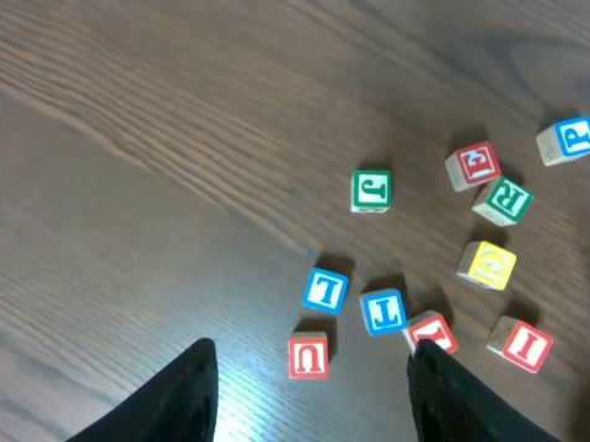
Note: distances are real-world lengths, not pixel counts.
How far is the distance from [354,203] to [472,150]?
105 millimetres

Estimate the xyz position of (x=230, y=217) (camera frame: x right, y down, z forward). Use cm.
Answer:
(-5.7, -0.3, 35.5)

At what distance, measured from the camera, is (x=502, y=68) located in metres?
0.354

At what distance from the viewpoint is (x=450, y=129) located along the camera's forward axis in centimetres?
35.1

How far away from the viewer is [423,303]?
335 mm

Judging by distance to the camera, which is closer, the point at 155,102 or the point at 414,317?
the point at 414,317

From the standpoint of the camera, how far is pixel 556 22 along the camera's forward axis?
1.166 ft

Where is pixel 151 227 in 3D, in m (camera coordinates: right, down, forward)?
(-0.127, 0.006, 0.359)

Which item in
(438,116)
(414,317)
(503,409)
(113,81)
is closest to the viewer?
(503,409)

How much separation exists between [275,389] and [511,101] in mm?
327

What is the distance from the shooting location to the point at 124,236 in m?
0.360

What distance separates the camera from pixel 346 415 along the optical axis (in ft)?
1.082

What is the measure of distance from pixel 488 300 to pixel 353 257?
120mm

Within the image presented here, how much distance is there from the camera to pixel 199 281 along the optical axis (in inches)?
13.80

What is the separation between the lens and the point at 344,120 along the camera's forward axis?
35.9 cm

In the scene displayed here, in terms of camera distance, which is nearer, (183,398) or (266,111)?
(183,398)

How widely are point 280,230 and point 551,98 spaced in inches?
10.62

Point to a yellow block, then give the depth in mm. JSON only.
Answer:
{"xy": [488, 263], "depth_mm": 306}
